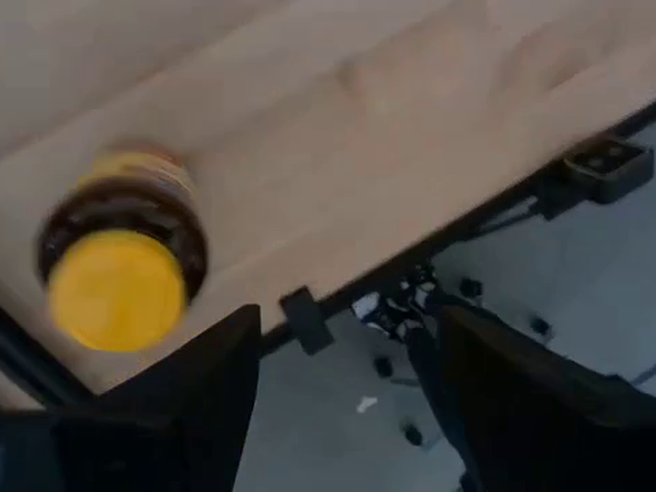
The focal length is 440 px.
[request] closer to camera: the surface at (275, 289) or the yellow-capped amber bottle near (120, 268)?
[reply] The yellow-capped amber bottle near (120, 268)
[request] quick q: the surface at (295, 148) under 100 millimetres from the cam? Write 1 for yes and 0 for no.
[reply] 0
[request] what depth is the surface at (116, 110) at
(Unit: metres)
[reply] About 0.258 metres
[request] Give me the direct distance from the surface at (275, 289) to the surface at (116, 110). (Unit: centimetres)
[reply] About 16.3 centimetres
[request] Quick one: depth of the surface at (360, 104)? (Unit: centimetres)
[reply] About 30.2 centimetres
